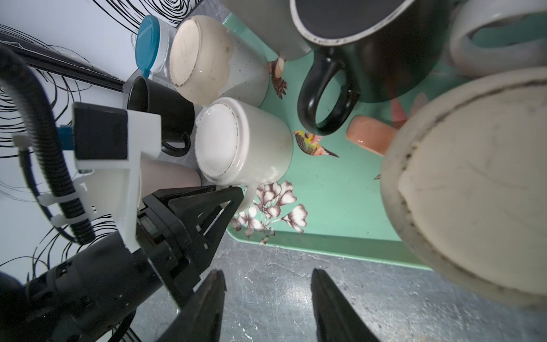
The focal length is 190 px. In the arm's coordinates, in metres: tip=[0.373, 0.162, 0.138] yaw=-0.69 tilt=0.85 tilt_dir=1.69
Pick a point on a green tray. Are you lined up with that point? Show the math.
Green tray: at (348, 228)
Where the gripper would land if lowered straight down: (344, 231)
Offset right in the image ≈ 0.005 m
Offset up in the image ≈ 0.004 m
Image right, in the arm's axes = (cos(yaw), sin(yaw)) = (cos(-0.69), sin(-0.69)) = (0.771, -0.637)
Image up, in the arm's axes = (-sin(yaw), cos(yaw)) = (0.637, 0.771)
Move = offset right · image right + offset up · image up = 0.005 · (0.771, -0.637) + 0.004 · (0.637, 0.771) = (0.006, 0.000) m
Target = tip + move = (0.373, 0.162) + (0.006, 0.000) = (0.379, 0.162) m
Distance to move = √(0.006² + 0.000²) = 0.006 m
Lined up (within 0.02 m)? 0.006 < 0.02, so yes
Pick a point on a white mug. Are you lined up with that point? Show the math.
White mug: at (244, 139)
Where the gripper would land if lowered straight down: (344, 231)
Offset right in the image ≈ -0.060 m
Offset up in the image ≈ 0.082 m
Image right, in the arm's axes = (cos(yaw), sin(yaw)) = (cos(-0.69), sin(-0.69)) = (0.771, -0.637)
Image up, in the arm's axes = (-sin(yaw), cos(yaw)) = (0.637, 0.771)
Move = offset right · image right + offset up · image up = -0.060 · (0.771, -0.637) + 0.082 · (0.637, 0.771) = (0.006, 0.101) m
Target = tip + move = (0.373, 0.162) + (0.006, 0.101) = (0.379, 0.263) m
Distance to move = √(0.006² + 0.101²) = 0.101 m
Lined up (within 0.02 m)? 0.101 ≥ 0.02, so no
